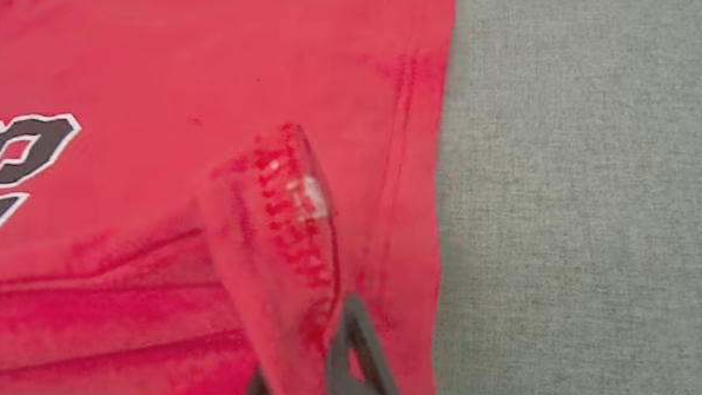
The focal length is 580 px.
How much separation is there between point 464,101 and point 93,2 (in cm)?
20.2

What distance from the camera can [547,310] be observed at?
0.191m

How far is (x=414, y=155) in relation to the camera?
221 millimetres

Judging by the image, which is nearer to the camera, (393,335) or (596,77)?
(393,335)

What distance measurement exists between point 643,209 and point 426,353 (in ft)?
0.303

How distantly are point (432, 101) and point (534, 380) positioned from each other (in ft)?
0.368

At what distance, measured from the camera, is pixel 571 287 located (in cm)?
19.4

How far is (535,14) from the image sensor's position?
268mm

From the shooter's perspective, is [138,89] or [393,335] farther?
[138,89]

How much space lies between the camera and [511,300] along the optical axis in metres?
0.193

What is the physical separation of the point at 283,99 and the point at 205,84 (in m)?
0.038

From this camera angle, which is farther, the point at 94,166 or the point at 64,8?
the point at 64,8

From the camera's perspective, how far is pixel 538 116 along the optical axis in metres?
0.233

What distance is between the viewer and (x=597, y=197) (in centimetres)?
21.1

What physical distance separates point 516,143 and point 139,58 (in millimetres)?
169

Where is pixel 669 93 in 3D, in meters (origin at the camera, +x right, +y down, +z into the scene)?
(0.124, -0.040, 0.234)

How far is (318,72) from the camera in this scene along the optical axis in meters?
0.240

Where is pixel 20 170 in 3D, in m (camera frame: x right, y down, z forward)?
(-0.128, -0.010, 0.217)

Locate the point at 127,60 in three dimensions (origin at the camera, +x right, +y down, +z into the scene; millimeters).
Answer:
(-103, -63, 261)

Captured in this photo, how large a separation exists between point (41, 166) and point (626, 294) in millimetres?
213

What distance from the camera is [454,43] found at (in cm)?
26.1
